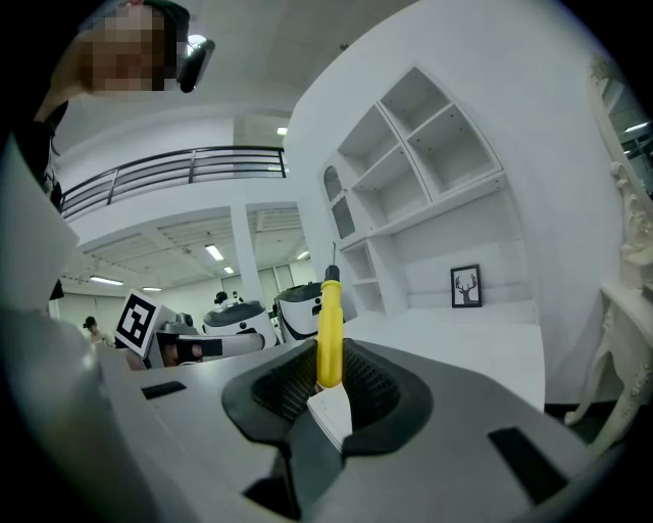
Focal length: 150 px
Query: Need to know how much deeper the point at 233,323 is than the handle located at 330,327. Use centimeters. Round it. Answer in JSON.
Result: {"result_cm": 89}
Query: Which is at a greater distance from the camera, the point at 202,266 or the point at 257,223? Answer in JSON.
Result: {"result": "point at 202,266"}
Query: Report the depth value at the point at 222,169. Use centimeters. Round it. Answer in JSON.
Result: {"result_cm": 208}
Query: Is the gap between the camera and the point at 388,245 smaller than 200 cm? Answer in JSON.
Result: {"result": true}
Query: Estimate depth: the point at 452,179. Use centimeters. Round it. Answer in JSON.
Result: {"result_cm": 62}
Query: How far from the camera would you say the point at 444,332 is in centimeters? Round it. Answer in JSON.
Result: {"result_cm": 54}
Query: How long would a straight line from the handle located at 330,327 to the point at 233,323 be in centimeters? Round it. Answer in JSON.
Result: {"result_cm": 121}
